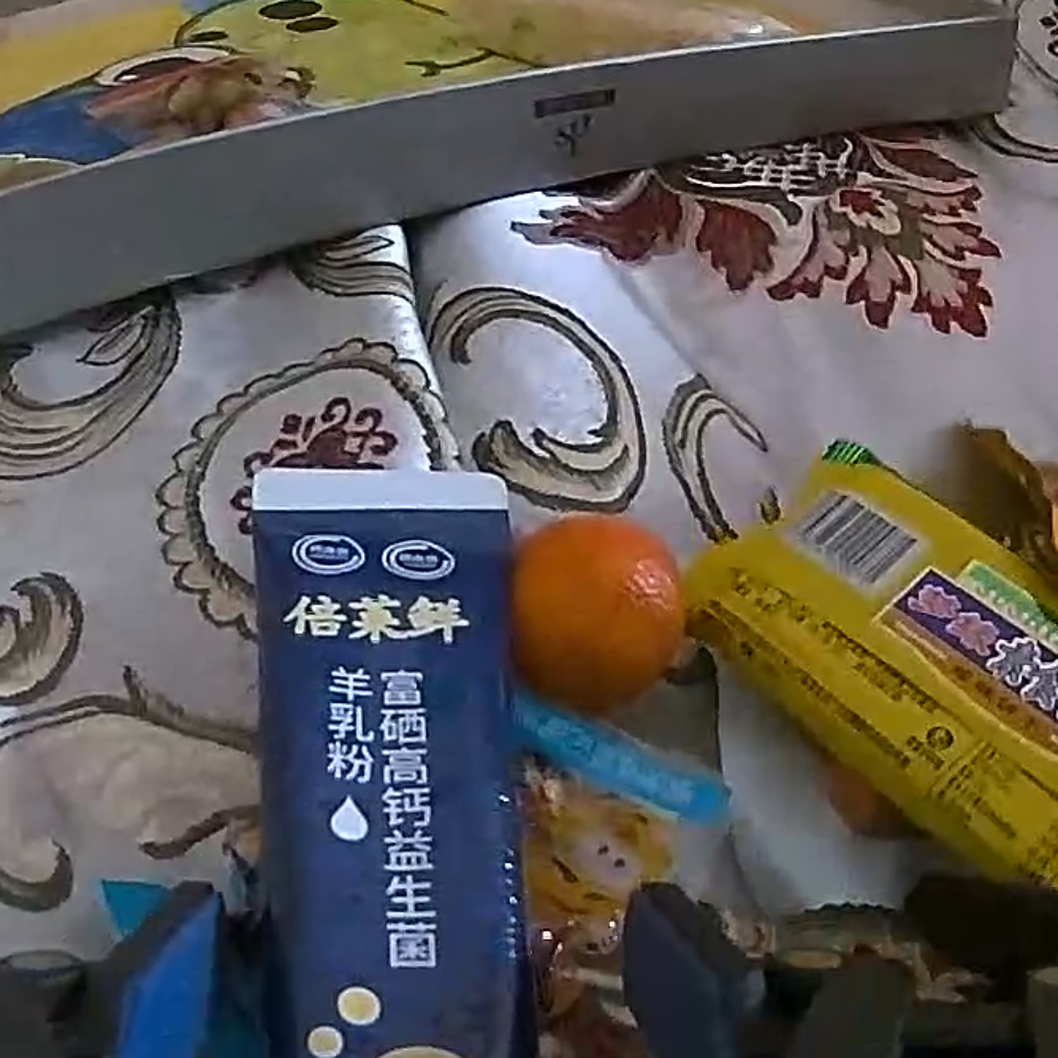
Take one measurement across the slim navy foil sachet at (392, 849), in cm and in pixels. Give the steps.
Physical size ≈ 3.6 cm
Edges: (259, 855), (519, 844)
Size in the image = √((519 - 259)² + (855 - 844)²) = 260 px
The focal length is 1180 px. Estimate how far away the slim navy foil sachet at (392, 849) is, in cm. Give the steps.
Distance = focal length · physical size / size in the image = 1180 · 3.6 / 260 = 16.3 cm
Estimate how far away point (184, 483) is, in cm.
24.1
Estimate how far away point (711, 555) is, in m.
0.21
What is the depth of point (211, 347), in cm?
27.3
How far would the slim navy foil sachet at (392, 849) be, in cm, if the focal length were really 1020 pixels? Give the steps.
Distance = focal length · physical size / size in the image = 1020 · 3.6 / 260 = 14.1 cm
